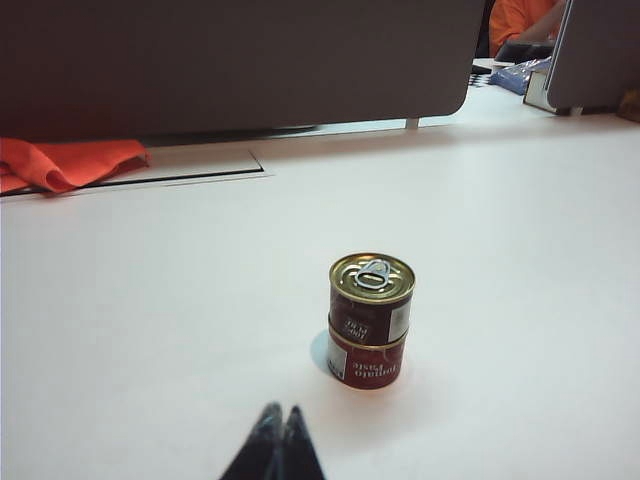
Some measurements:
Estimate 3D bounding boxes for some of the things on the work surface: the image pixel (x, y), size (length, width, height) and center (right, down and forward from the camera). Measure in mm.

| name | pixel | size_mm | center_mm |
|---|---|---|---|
| tomato paste can | [358, 366] | [48, 15, 34] | [28, 80, 293] |

